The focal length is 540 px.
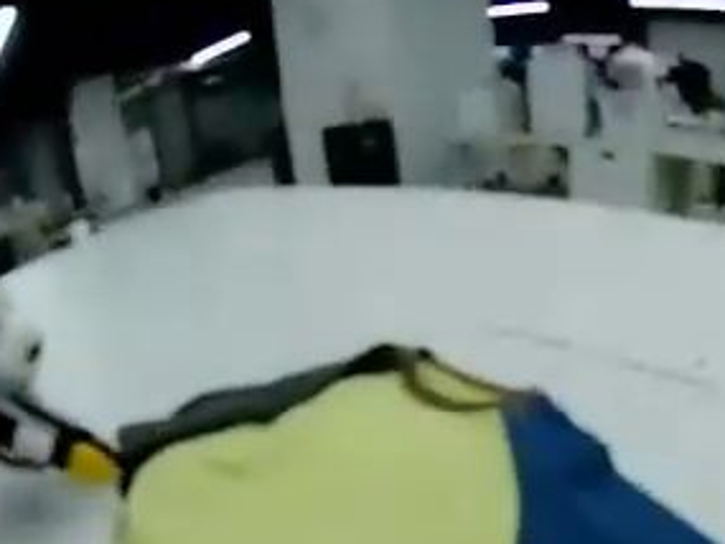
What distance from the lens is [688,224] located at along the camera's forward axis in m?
0.894

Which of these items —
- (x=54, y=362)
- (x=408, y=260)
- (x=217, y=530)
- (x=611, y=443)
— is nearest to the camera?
(x=217, y=530)

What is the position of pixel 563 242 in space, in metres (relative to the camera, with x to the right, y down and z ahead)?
(0.333, -0.057, 0.854)

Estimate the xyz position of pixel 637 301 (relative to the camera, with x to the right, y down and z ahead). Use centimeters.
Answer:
(33.6, 2.6, 59.8)

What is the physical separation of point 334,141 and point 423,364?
2597 millimetres

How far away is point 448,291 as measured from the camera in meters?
0.705

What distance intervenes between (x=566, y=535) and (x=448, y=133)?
10.207ft

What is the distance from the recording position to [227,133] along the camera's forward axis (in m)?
5.497

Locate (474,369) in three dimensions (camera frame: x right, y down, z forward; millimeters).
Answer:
(108, 94, 502)

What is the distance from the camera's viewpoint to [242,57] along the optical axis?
522.1 centimetres

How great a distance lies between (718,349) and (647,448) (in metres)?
0.201

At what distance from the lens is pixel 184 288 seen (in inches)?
35.77

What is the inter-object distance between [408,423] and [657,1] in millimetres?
6119

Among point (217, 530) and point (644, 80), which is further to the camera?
point (644, 80)

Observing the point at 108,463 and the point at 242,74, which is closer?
the point at 108,463

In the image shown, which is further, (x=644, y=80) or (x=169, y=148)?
(x=169, y=148)

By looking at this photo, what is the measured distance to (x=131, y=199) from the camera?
5.532m

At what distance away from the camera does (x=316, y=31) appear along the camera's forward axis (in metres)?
3.065

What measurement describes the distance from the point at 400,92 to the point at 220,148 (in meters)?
3.157

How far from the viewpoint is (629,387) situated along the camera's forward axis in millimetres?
431

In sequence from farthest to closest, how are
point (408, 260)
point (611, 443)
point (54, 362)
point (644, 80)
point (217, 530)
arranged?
1. point (644, 80)
2. point (408, 260)
3. point (54, 362)
4. point (611, 443)
5. point (217, 530)

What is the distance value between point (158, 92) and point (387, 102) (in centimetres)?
361.2

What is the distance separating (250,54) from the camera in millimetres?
5155
